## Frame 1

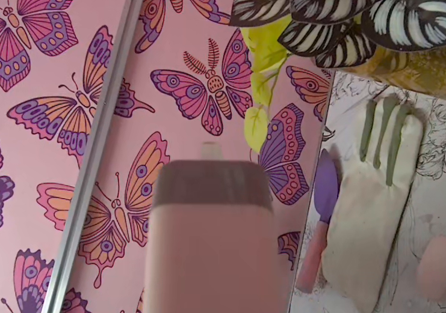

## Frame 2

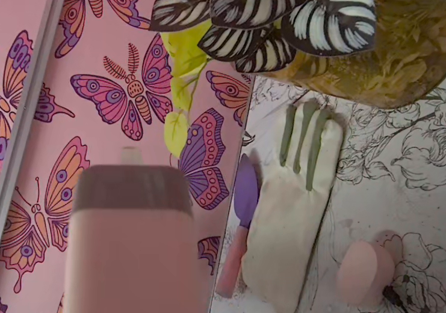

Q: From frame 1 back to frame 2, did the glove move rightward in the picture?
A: no
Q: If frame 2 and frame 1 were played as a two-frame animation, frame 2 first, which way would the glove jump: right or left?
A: right
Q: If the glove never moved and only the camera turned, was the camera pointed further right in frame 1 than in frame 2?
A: no
